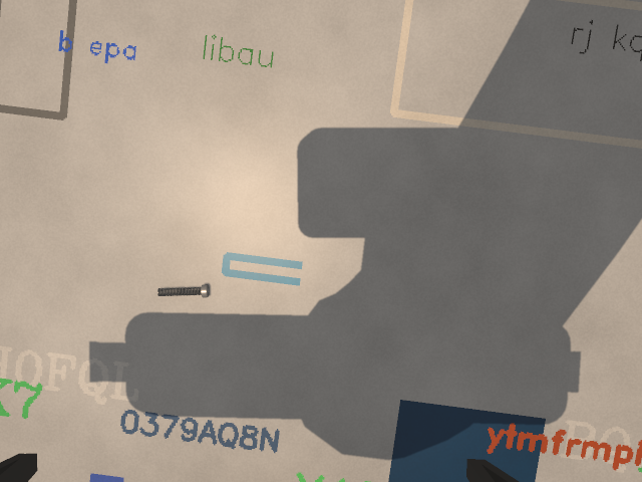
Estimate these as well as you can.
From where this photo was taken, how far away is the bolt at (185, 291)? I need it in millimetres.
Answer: 177mm
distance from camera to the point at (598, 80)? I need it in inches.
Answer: 7.0in
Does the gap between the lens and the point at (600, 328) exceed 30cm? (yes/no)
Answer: no
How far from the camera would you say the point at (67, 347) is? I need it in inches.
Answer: 7.1in
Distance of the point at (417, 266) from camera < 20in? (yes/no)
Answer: yes
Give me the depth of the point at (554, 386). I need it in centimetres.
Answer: 18.5cm
